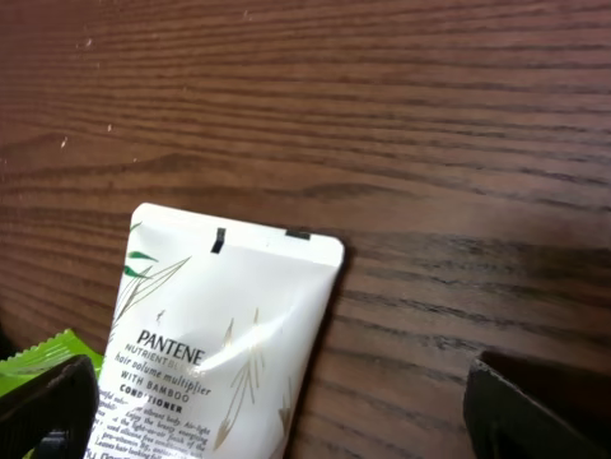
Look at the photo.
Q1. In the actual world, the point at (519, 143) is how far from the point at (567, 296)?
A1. about 38mm

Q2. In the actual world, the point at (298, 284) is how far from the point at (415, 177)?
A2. about 44mm

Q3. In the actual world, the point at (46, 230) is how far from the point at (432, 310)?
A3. about 191mm

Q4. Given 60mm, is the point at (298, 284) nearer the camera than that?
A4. nope

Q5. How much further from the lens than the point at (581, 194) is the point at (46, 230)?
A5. about 105mm

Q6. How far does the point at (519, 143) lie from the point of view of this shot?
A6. about 105mm

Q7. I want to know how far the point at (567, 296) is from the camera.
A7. about 96mm

